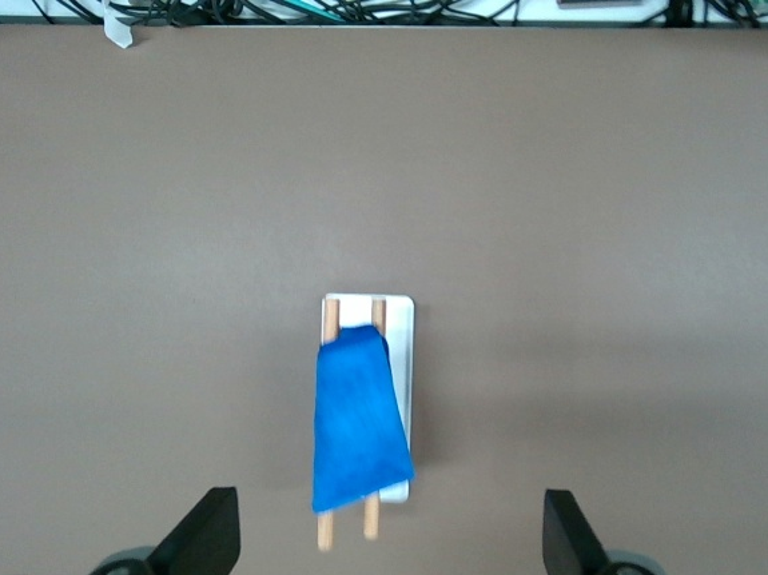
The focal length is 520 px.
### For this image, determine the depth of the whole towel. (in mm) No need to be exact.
484

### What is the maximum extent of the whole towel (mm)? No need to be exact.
161

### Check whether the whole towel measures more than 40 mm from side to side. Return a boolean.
true

